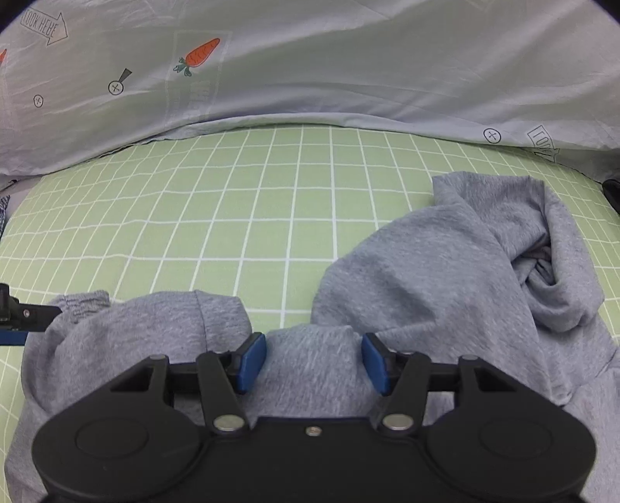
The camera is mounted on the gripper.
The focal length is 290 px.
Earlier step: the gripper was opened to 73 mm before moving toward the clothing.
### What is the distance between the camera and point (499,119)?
33.5 cm

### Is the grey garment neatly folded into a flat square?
No, it is lying crumpled.

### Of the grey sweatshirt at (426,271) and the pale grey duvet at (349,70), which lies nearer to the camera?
the grey sweatshirt

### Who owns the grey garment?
I can't tell from the photo who owns it.

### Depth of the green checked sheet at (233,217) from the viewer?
26.3 cm

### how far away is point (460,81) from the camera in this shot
31.4 cm

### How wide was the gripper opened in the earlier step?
It was opened to 73 mm.

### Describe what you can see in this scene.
A crumpled grey piece of clothing lies on a light green sheet with a white grid pattern. Behind it is a pale fabric printed with small pictures, including an orange carrot. A black gripper with blue-tipped fingers is at the bottom of the view, over the clothing.

